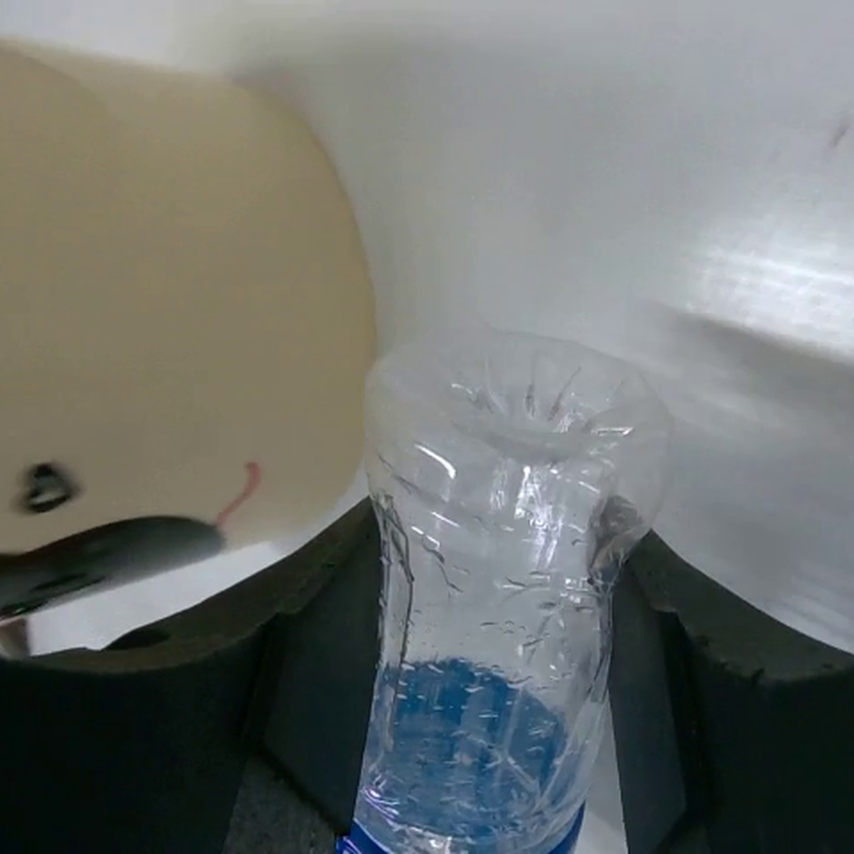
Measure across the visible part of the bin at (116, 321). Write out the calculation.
True span ≈ 16.5 cm
Edges: (156, 72), (156, 575)
Span in the image = 575 − 72 = 503 px
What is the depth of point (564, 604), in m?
0.136
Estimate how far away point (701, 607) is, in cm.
8.6
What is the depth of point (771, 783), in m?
0.052
